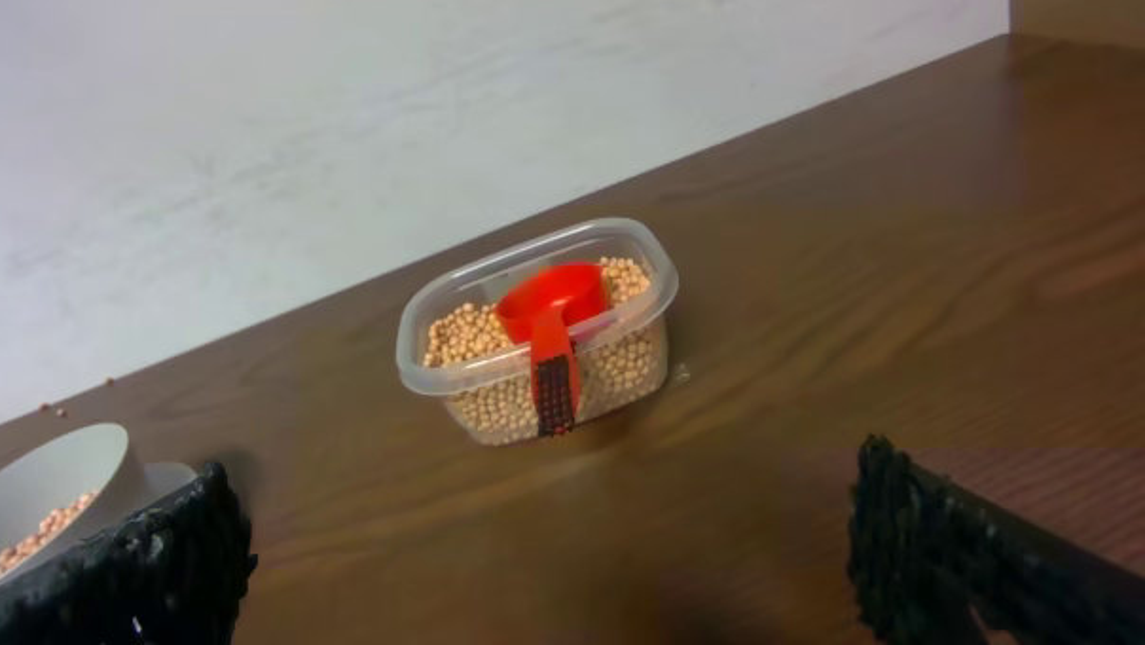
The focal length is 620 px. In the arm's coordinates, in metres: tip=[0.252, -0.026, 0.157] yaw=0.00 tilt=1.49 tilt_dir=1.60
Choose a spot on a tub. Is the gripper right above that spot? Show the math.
Tub: at (626, 363)
Where the gripper would land: below the image
Error right in the image ≈ 0.009 m
Error up in the image ≈ 0.204 m
Image right, in the arm's axes = (cos(yaw), sin(yaw)) = (cos(0.00), sin(0.00)) = (1.000, 0.000)
Image up, in the arm's axes = (-sin(yaw), cos(yaw)) = (0.000, 1.000)
Move = error right × image right + error up × image up = 0.009 × (1.000, 0.000) + 0.204 × (0.000, 1.000) = (0.009, 0.204) m
Target = tip + move = (0.252, -0.026) + (0.009, 0.204) = (0.261, 0.178) m
Length of the move = √(0.009² + 0.204²) = 0.204 m
Lined up (within 0.02 m)? 0.204 ≥ 0.02, so no
